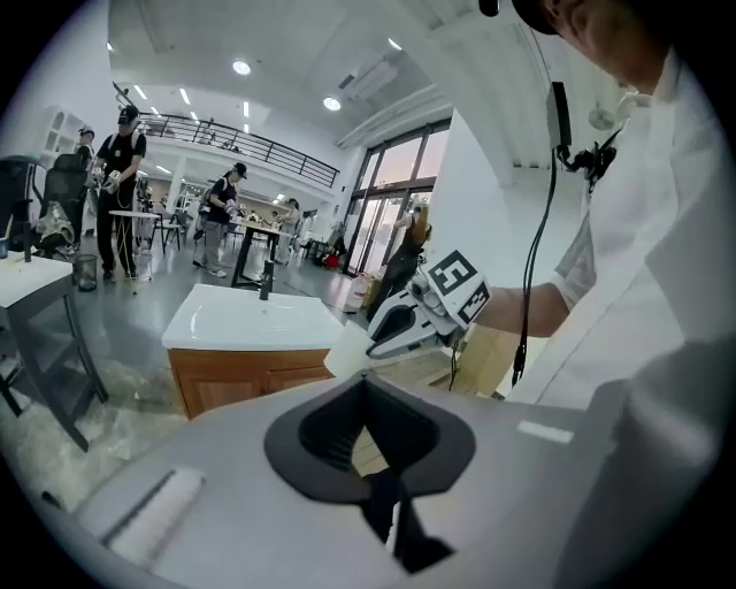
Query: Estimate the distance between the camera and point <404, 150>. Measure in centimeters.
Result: 347 cm
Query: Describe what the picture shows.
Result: A fisheye view over a gripper's black jaws shows a white sink on a wooden cabinet, a person in white holding another gripper with a black-and-white marker, and several people working in a large room behind.
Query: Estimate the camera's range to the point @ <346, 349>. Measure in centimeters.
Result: 26 cm
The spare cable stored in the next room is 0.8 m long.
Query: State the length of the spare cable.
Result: 0.8 m
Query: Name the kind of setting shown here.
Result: A large, bright indoor workspace
